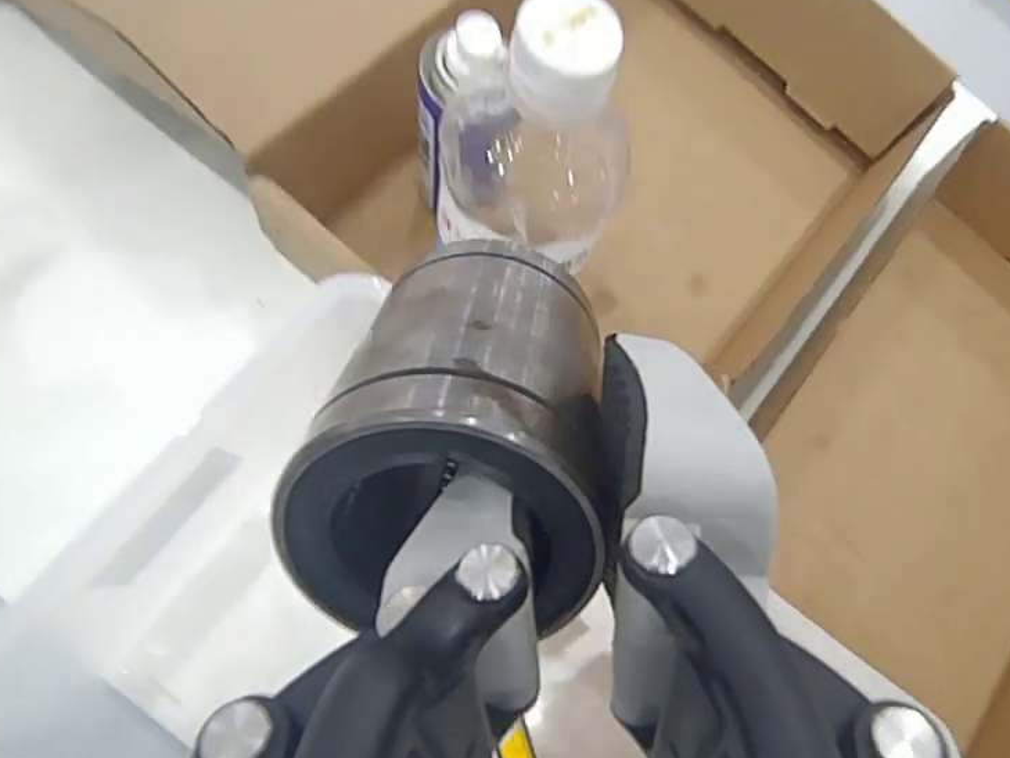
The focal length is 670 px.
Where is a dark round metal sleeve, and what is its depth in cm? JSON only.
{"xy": [449, 433], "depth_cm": 10.2}
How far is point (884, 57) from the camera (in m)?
0.371
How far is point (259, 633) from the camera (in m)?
0.286
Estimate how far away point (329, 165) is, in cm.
30.9
